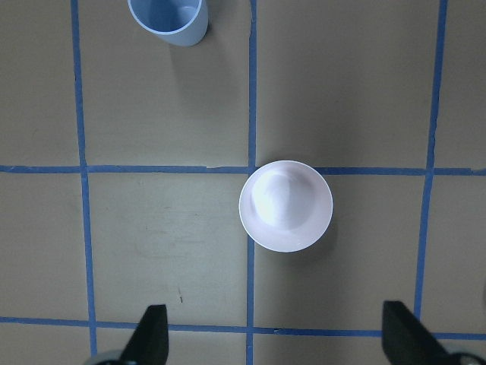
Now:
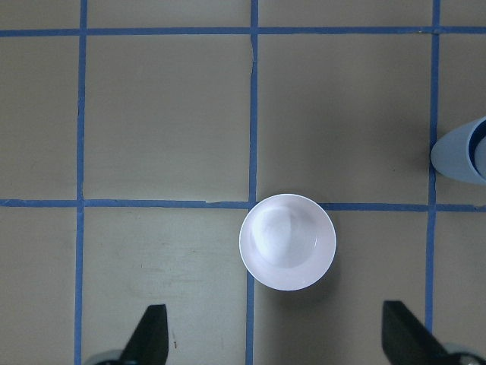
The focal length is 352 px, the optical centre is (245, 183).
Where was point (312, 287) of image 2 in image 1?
[308, 249]
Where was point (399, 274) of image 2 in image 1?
[393, 235]
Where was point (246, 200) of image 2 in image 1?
[246, 165]
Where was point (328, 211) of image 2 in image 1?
[326, 176]
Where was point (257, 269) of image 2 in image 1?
[256, 232]
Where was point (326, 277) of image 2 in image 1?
[321, 240]
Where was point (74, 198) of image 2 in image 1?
[78, 165]
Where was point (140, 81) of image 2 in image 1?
[136, 44]
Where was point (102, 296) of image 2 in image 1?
[111, 257]
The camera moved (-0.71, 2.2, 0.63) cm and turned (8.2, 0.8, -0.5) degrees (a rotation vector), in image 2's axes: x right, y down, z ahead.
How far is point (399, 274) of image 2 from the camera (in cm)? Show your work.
In image 1: (393, 235)
Lens distortion: small
With the camera's turn undone = (393, 235) rotated by (-8.2, -0.8, 0.5) degrees = (391, 289)
Shift in y = 289 - 274 = 15 px
Pixels from centre = 289 - 183 = 106 px
Depth = (focal length * move down - pixels from centre * move ahead) / shift = (352 * 2.2 - 106 * 0.63) / 15 = (774.4 - 66.78) / 15 = 707.62 / 15 = 47.2 cm
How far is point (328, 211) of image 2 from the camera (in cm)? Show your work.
In image 1: (326, 176)
Lens distortion: small
With the camera's turn undone = (326, 176) rotated by (-8.2, -0.8, 0.5) degrees = (321, 227)
Shift in y = 227 - 211 = 16 px
Pixels from centre = 227 - 183 = 44 px
Depth = (focal length * move down - pixels from centre * move ahead) / shift = (352 * 2.2 - 44 * 0.63) / 16 = (774.4 - 27.72) / 16 = 746.68 / 16 = 46.7 cm
